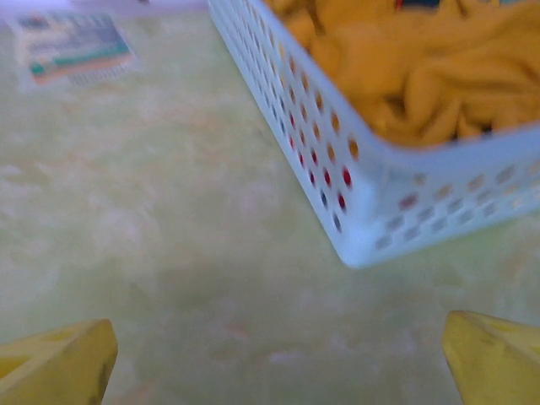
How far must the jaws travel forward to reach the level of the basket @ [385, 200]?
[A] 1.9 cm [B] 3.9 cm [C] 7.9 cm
B
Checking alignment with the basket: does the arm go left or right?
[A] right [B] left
A
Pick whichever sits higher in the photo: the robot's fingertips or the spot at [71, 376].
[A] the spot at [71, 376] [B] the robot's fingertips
B
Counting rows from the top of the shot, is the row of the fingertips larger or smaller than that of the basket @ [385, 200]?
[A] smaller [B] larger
B
